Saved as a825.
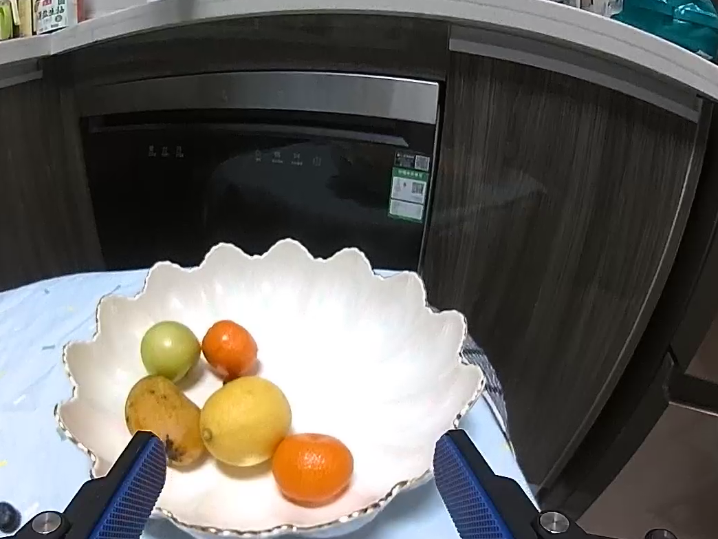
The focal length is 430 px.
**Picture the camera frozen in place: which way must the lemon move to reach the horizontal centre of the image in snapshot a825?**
Right

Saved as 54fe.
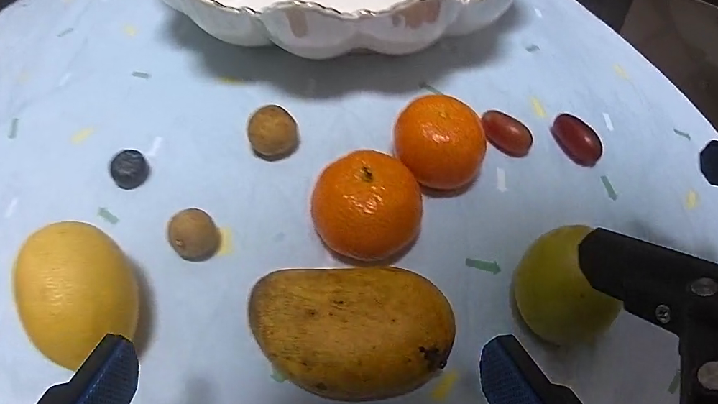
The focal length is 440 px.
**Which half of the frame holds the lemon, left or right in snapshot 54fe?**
Left

